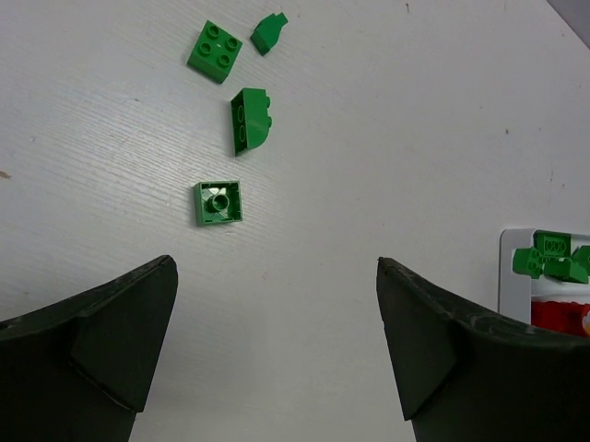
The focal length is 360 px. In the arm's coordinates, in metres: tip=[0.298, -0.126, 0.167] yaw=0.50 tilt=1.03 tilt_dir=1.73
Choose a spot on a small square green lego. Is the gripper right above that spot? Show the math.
Small square green lego: at (218, 200)
Going straight down, the gripper lands at: (188, 256)
Gap right in the picture ≈ 0.020 m
Gap up in the picture ≈ 0.044 m
Picture right, in the arm's axes = (cos(yaw), sin(yaw)) = (cos(0.50), sin(0.50)) = (0.878, 0.479)
Picture up, in the arm's axes = (-sin(yaw), cos(yaw)) = (-0.479, 0.878)
Move = gap right × picture right + gap up × picture up = 0.020 × (0.878, 0.479) + 0.044 × (-0.479, 0.878) = (-0.004, 0.048) m
New position = tip + move = (0.298, -0.126) + (-0.004, 0.048) = (0.294, -0.078) m
Length of the move = √((-0.004)² + 0.048²) = 0.048 m
Lined up (within 0.02 m)? 0.048 ≥ 0.02, so no
